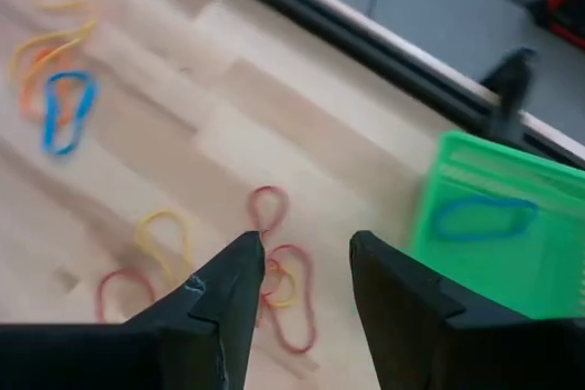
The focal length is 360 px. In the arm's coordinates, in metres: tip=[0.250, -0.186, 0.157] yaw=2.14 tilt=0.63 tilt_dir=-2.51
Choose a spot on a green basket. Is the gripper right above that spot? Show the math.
Green basket: pixel (554, 272)
Going straight down, the gripper lands at: (302, 271)
Error right in the picture ≈ 0.184 m
Error up in the picture ≈ -0.002 m
Picture right, in the arm's axes = (cos(yaw), sin(yaw)) = (cos(2.14), sin(2.14)) = (-0.539, 0.842)
Picture up, in the arm's axes = (-sin(yaw), cos(yaw)) = (-0.842, -0.539)
Move = error right * picture right + error up * picture up = 0.184 * (-0.539, 0.842) + (-0.002) * (-0.842, -0.539) = (-0.097, 0.156) m
Target = tip + move = (0.250, -0.186) + (-0.097, 0.156) = (0.153, -0.030) m
Distance to move = sqrt((-0.097)^2 + 0.156^2) = 0.184 m
Lined up (within 0.02 m)? 0.184 >= 0.02, so no
